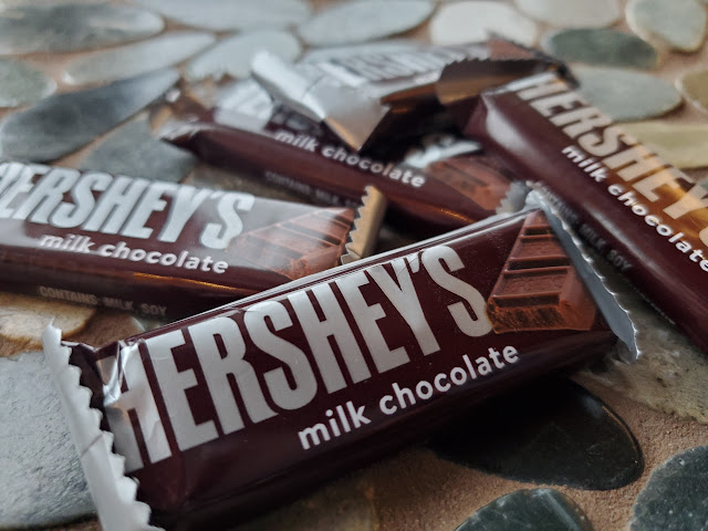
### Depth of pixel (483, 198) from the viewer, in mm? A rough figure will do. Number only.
211

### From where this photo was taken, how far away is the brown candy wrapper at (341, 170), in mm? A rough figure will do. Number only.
220

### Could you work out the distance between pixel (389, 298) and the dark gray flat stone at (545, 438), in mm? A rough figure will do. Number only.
39

